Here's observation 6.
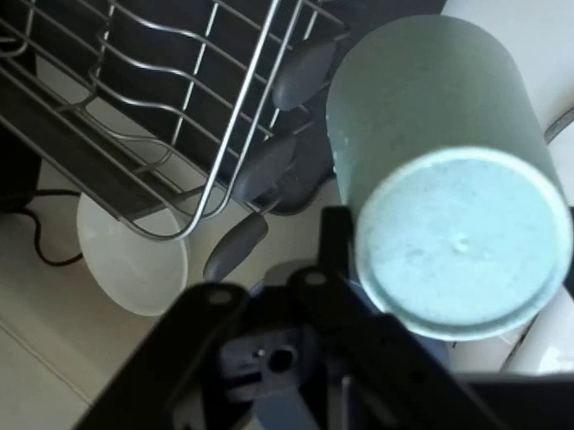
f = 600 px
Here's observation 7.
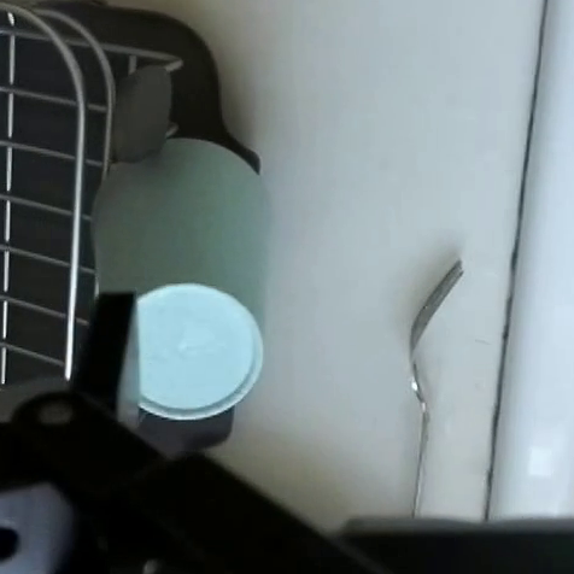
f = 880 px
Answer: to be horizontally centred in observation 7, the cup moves right.
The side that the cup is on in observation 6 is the right.
